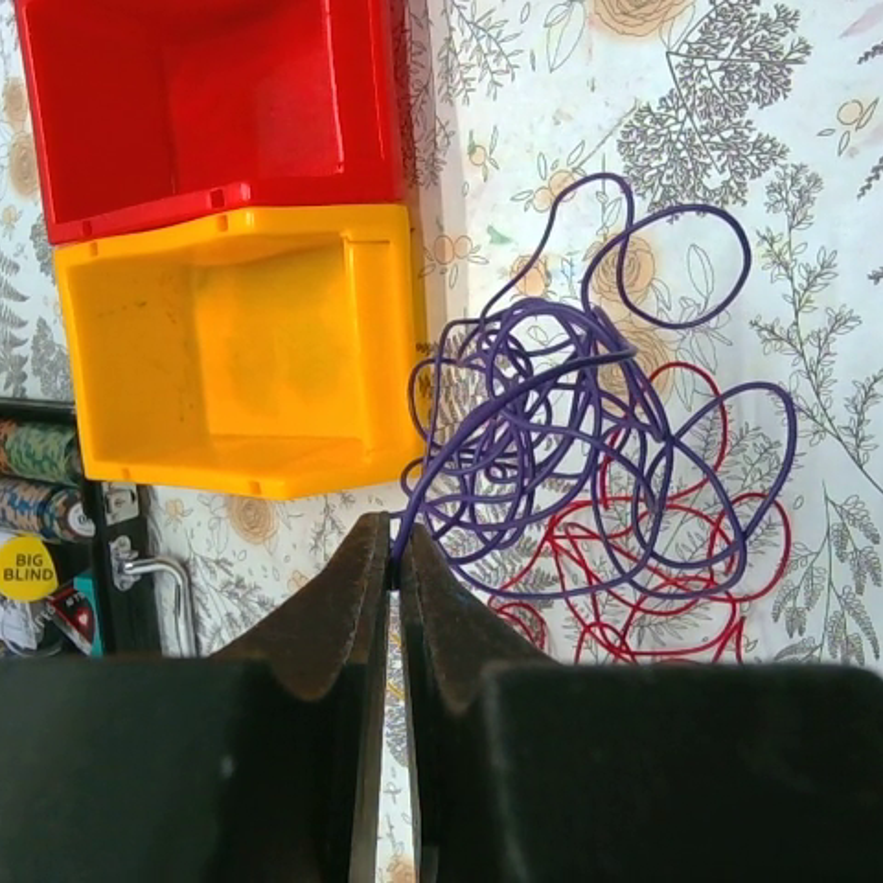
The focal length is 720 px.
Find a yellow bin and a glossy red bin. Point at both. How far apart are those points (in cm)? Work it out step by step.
Yellow bin: pixel (241, 341), depth ≈ 40.7 cm
Glossy red bin: pixel (181, 111), depth ≈ 39.7 cm
Offset in the image plane ≈ 13.1 cm
Depth offset = 40.7 - 39.7 = 1.0 cm
Total distance = √(offset in the image plane² + depth offset²) = √(13.1² + 1.0²) = 13.1 cm
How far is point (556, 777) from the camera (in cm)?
3.7
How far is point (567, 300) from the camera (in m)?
0.305
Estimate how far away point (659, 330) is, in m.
0.288
